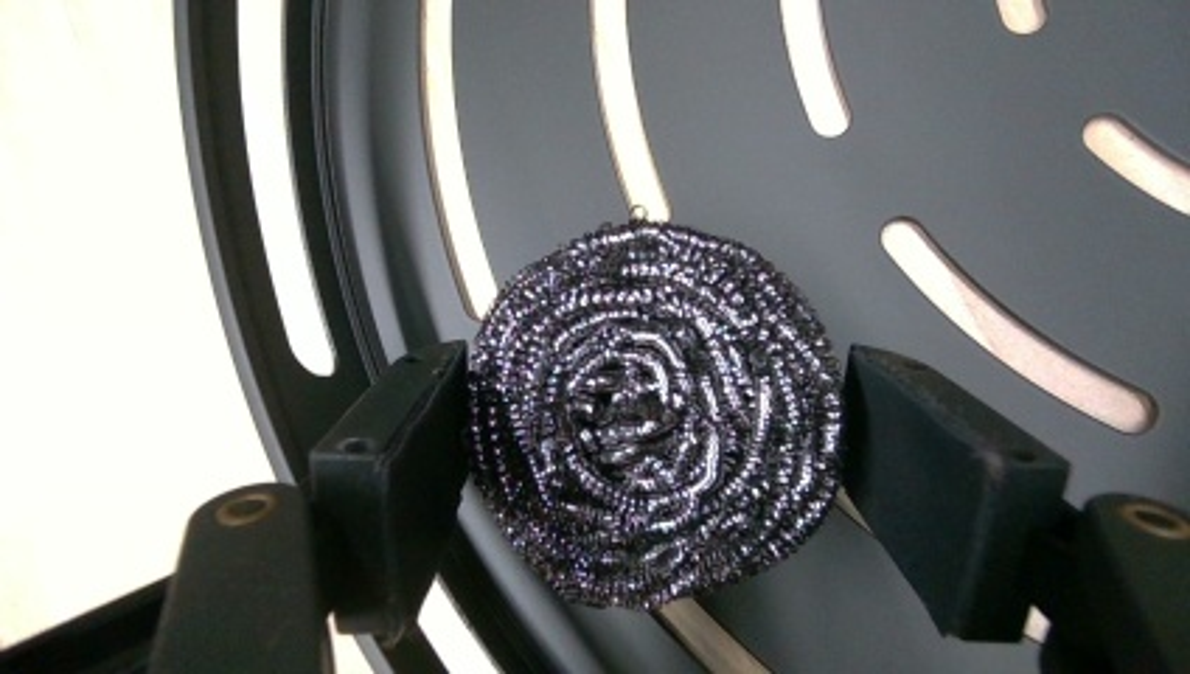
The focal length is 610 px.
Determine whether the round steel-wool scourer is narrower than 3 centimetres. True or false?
false

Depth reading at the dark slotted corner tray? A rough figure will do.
12 centimetres

